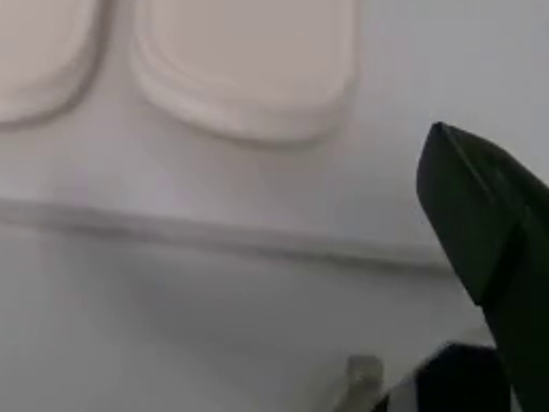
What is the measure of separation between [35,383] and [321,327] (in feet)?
0.583

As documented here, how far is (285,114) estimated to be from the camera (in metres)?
0.237

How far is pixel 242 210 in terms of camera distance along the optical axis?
0.746 feet

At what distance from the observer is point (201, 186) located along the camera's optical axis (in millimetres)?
228

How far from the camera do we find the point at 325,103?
245mm

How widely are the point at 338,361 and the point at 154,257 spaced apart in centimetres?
11.4

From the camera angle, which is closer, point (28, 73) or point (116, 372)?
point (28, 73)

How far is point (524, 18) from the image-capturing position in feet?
1.004

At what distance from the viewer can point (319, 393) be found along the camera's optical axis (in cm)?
36.1

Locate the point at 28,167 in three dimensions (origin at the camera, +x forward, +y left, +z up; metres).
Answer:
(0.218, 0.079, 0.012)

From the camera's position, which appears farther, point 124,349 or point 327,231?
point 124,349

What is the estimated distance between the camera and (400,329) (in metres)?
0.286

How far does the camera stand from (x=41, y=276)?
0.854 ft

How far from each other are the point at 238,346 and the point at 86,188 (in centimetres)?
12.4

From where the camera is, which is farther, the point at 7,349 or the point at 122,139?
the point at 7,349

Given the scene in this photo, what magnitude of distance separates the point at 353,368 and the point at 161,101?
15.7 cm

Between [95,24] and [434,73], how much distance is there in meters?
0.127

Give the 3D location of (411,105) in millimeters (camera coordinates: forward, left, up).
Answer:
(267, -47, 36)

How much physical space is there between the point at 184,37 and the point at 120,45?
0.082 ft

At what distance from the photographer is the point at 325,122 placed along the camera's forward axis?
244 mm

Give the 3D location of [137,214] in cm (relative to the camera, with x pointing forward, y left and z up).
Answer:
(22.0, 4.4, -0.3)
